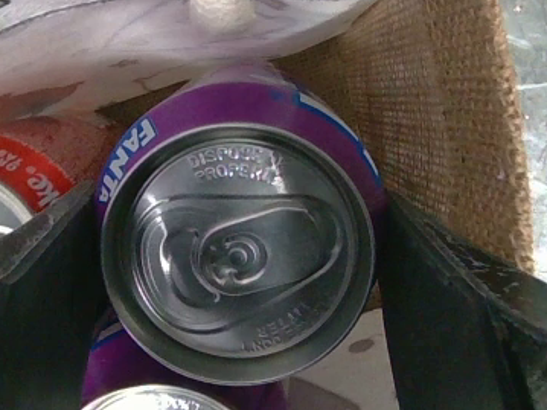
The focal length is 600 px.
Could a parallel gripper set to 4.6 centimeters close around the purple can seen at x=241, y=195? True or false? false
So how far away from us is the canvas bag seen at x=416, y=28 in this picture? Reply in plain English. The range from the camera to the canvas bag seen at x=416, y=28 is 12.5 centimeters.
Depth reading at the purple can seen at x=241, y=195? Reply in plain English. From where the picture was taken, the purple can seen at x=241, y=195 is about 11.4 centimeters away.
